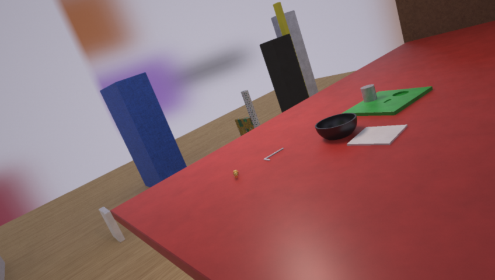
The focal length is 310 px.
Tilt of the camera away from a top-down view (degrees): 75 deg
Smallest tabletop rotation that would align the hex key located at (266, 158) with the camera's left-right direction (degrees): 33 deg
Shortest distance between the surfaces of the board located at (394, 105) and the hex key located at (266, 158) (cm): 21.7 cm
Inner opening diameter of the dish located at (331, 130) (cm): 9.3 cm
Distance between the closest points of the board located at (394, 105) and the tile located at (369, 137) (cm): 7.5 cm
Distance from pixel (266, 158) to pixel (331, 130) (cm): 16.9 cm
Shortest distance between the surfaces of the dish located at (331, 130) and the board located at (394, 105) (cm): 7.2 cm
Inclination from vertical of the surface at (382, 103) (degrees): 89 deg
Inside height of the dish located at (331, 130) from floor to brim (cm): 3.2 cm
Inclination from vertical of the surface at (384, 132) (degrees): 90 deg
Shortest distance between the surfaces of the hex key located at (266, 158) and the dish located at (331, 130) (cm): 9.6 cm
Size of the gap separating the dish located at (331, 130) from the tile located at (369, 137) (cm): 1.6 cm
